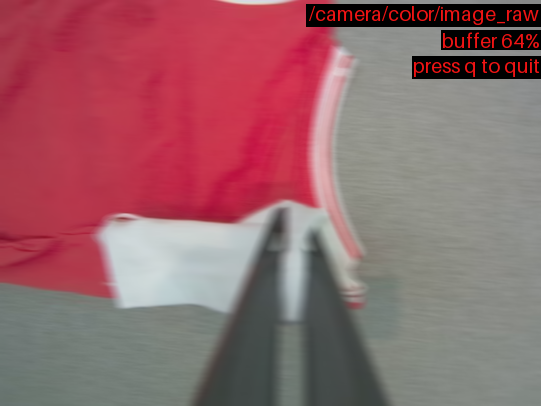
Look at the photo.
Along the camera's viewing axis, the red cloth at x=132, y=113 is 22 cm out.
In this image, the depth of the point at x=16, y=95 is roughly 24 cm.
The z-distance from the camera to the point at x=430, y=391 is 19 cm.
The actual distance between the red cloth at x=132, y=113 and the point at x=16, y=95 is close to 11 cm.
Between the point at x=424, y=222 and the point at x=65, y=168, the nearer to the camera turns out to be the point at x=424, y=222.
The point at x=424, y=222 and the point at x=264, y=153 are 13 cm apart.
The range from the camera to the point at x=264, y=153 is 20 cm.
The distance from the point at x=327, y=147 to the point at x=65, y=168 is 20 cm.
